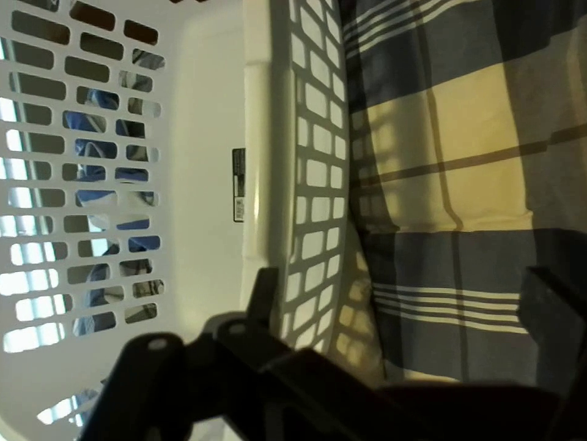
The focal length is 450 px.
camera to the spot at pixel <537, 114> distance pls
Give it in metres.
0.37 metres
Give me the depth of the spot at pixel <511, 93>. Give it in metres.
0.38 metres
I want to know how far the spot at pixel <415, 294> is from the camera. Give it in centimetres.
51 centimetres
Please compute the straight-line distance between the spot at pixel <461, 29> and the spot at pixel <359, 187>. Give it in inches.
8 inches
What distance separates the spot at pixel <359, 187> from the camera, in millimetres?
539 millimetres
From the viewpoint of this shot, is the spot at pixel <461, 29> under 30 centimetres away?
no
